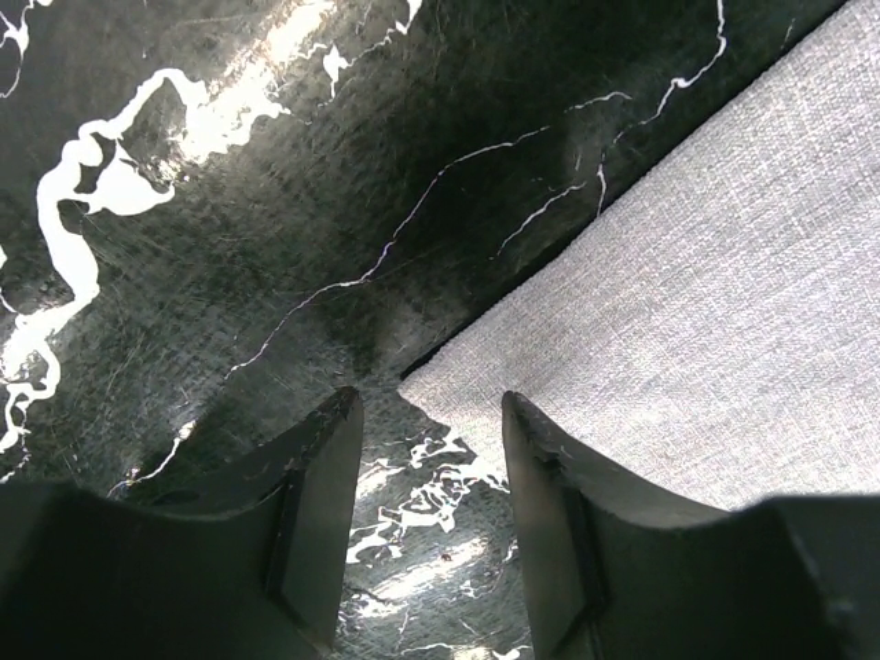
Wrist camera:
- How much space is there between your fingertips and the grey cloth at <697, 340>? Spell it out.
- eight centimetres
